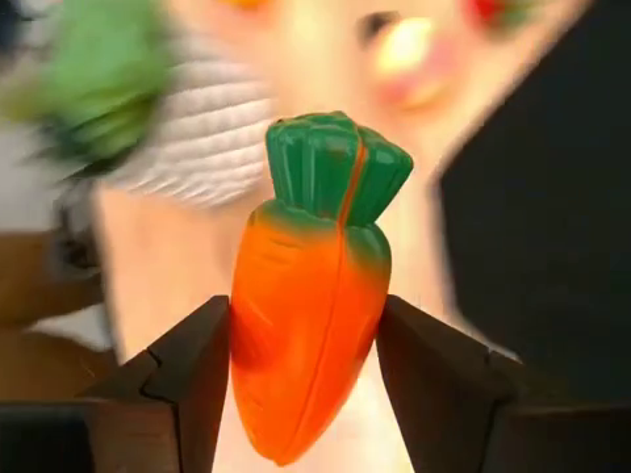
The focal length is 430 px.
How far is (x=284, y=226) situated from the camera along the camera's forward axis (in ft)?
0.29

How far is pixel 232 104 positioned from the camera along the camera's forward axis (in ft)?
0.89

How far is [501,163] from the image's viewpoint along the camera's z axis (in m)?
0.29

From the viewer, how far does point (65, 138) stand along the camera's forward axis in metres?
0.24

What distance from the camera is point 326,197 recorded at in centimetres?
8.6

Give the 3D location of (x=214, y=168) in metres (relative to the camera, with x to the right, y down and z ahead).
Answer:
(-0.072, -0.048, 0.300)

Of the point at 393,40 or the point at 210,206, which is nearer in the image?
the point at 393,40

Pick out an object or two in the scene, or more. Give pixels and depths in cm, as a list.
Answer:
- orange carrot (310, 284): 8.4 cm

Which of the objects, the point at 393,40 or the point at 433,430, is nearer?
the point at 433,430

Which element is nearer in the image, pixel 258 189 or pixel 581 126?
pixel 581 126

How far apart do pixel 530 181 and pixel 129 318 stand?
37.7cm

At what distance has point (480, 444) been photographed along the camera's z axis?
2.65 inches

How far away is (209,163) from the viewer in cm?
29.3

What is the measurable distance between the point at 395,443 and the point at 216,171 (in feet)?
0.76

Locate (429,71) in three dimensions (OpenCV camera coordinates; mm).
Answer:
(72, -105, 282)

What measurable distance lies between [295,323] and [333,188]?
1.11 inches

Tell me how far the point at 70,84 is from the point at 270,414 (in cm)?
23.0

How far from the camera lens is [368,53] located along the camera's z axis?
33.5 cm
